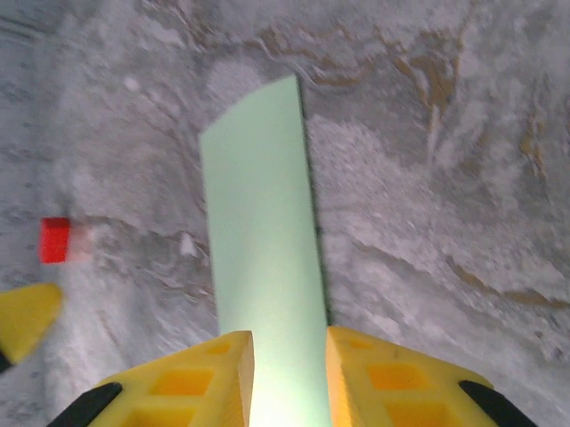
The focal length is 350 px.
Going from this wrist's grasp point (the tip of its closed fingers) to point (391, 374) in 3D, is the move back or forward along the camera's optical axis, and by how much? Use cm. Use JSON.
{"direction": "back", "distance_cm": 2.2}

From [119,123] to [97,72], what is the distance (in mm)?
97

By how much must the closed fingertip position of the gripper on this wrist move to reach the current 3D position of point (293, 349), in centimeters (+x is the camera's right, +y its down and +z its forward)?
(0.3, 3.7, 9.2)

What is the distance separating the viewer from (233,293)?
0.726 feet

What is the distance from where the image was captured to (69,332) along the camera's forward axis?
50.6 centimetres

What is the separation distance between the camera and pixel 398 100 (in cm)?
14.1

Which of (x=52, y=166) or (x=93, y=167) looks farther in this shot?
(x=52, y=166)

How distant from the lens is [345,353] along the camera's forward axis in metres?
0.075

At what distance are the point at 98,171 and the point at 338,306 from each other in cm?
35.2

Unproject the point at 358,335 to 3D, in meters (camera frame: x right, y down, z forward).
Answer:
(0.018, 0.030, 0.084)

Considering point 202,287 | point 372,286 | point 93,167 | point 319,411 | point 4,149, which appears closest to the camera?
point 372,286

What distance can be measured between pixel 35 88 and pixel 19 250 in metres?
0.301

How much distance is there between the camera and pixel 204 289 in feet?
0.807

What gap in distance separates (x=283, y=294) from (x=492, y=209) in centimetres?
11.1

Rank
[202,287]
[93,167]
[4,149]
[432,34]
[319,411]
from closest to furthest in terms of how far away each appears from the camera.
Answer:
[432,34]
[319,411]
[202,287]
[93,167]
[4,149]

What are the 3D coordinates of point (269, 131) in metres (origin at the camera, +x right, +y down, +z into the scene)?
(-0.009, -0.047, 0.196)

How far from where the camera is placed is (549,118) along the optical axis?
0.349 ft

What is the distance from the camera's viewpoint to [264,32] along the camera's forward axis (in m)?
0.197

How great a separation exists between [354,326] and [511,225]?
7.8 cm

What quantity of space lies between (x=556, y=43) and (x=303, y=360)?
6.54 inches

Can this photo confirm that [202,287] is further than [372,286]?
Yes

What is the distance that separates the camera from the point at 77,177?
459 mm

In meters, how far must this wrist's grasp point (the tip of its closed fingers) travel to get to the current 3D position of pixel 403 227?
0.073

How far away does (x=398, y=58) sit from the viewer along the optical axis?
141 mm

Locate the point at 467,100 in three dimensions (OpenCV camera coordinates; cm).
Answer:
(6.4, -4.1, 12.3)

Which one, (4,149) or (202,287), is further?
(4,149)

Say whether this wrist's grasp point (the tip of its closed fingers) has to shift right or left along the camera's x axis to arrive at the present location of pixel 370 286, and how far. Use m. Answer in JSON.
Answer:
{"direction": "right", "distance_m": 0.036}
